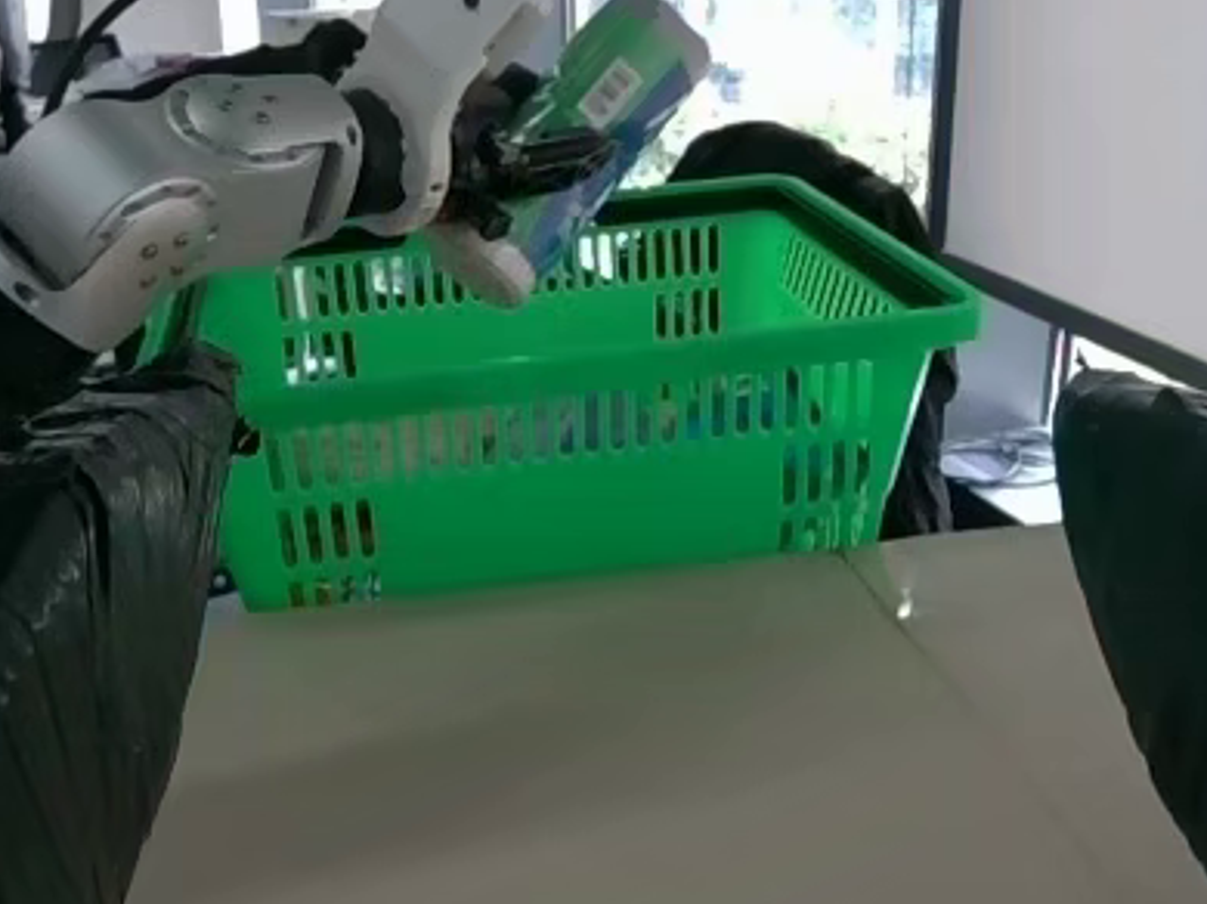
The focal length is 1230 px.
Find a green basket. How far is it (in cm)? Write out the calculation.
Position in the image: (697, 394)
Endpoints: (255, 424), (949, 344)
Size in pixels = sqrt((949 - 255)^2 + (424 - 344)^2) = 699 px
True size: about 31.9 cm
Depth = focal length * true size / size in pixels = 1230 * 31.9 / 699 = 56.1 cm
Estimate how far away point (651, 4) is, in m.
0.510
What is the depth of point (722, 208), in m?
0.830
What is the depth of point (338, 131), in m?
0.369
